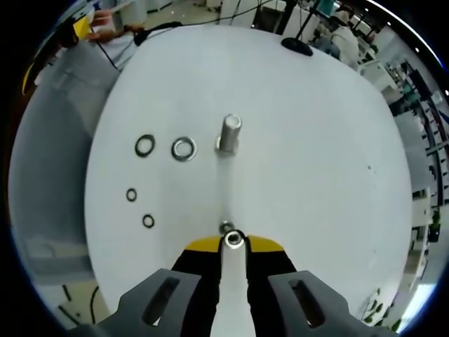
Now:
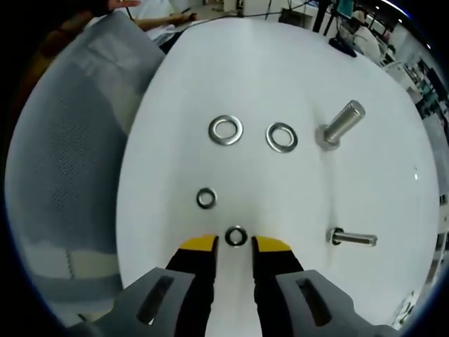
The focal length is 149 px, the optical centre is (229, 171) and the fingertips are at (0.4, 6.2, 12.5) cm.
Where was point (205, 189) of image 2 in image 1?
[131, 188]
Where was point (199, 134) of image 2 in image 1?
[130, 150]
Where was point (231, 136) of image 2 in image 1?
[148, 150]
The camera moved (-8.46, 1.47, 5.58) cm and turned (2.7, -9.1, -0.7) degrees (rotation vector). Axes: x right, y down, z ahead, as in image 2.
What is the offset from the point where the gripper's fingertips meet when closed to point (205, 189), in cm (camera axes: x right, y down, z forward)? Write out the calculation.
Same point in image 1: (131, 188)
Lens distortion: too large to triangulate
Depth by eye ~ 13.5 cm
Right of the camera = (x - centre x) * depth / focal length = (205 - 229) * 13.5 / 149 = -2.2 cm
Down from the camera = (y - centre y) * depth / focal length = (189 - 171) * 13.5 / 149 = 1.6 cm
From the fingertips = (right, down, depth) - fingertips = (-2.2, 1.6, 13.5) - (0.4, 6.2, 12.5) = (-2.6, -4.6, 1.0) cm
Between the fingers? no
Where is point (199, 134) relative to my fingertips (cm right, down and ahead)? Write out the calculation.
Same point in image 1: (130, 150)
Lens distortion: too large to triangulate
Depth by eye ~ 15.1 cm
Right of the camera ~ -3.2 cm
Down from the camera ~ -3.9 cm
From the fingertips = (right, down, depth) - fingertips = (-3.2, -3.9, 15.1) - (0.4, 6.2, 12.5) = (-3.6, -10.1, 2.6) cm
Between the fingers? no
